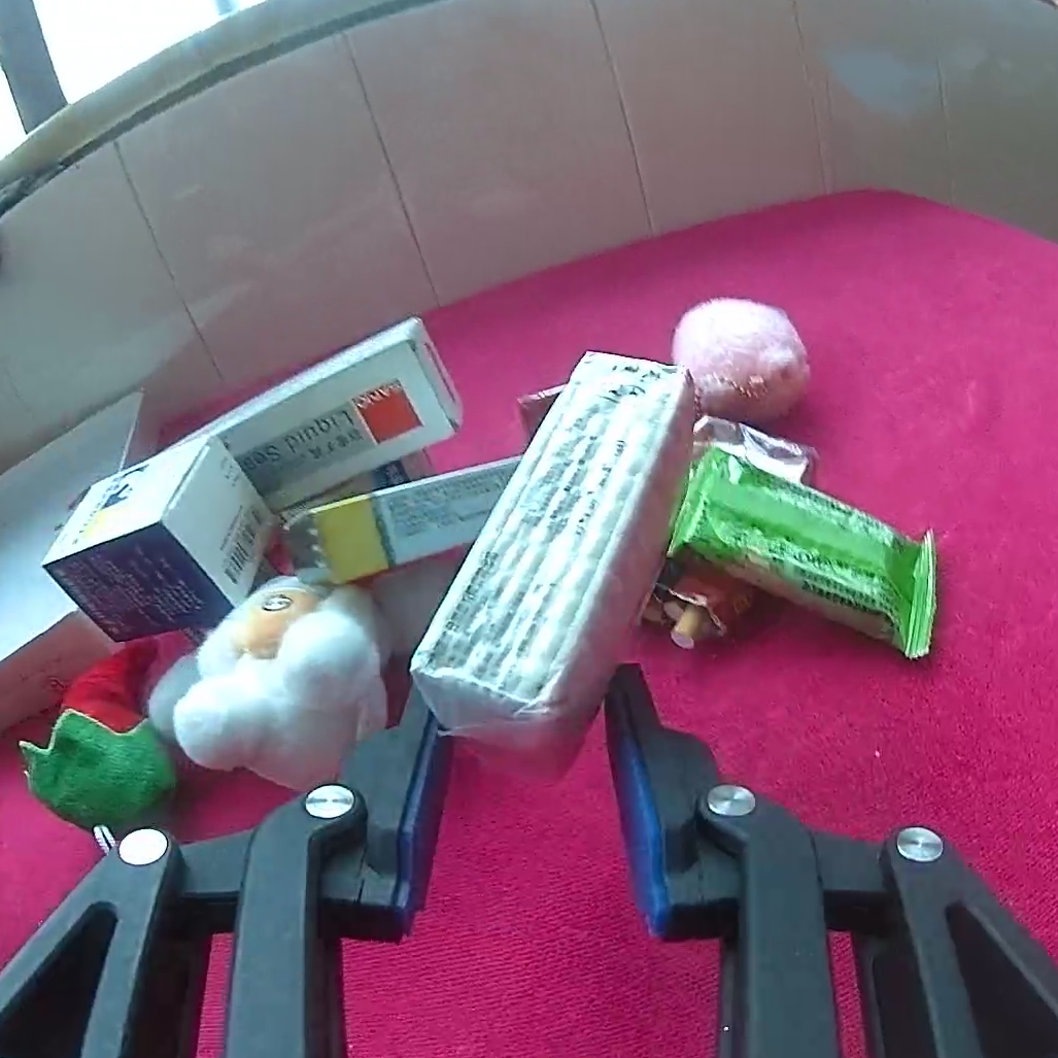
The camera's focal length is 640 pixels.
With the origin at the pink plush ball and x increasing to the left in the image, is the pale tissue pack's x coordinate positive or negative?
positive

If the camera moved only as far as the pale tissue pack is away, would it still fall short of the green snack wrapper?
yes

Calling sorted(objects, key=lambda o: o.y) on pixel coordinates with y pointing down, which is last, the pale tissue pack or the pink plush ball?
the pale tissue pack

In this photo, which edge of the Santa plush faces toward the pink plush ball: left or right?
right

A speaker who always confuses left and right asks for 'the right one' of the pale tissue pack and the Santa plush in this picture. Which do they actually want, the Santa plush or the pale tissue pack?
the Santa plush

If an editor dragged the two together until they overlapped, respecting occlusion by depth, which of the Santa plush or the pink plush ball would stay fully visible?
the Santa plush

